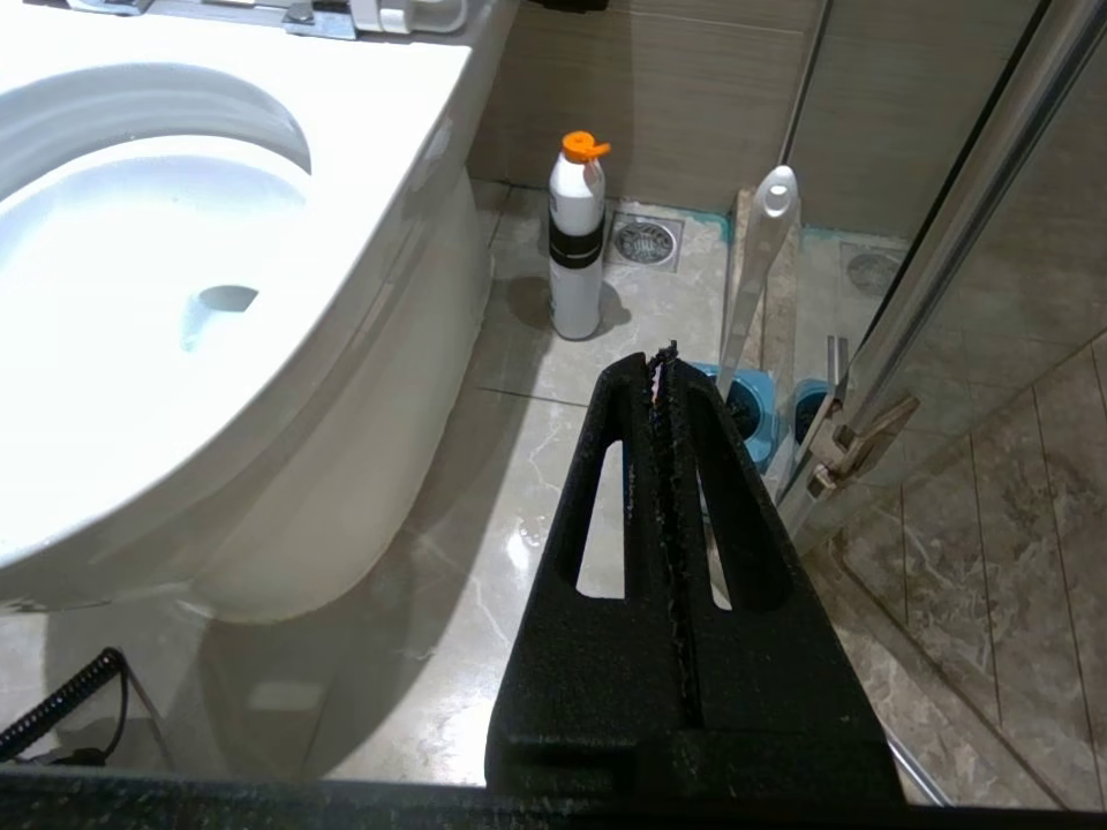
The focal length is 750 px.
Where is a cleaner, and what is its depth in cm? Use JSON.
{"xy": [577, 236], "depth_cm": 78.9}
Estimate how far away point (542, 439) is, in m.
0.861
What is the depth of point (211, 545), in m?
0.471
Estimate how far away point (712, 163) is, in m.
1.010
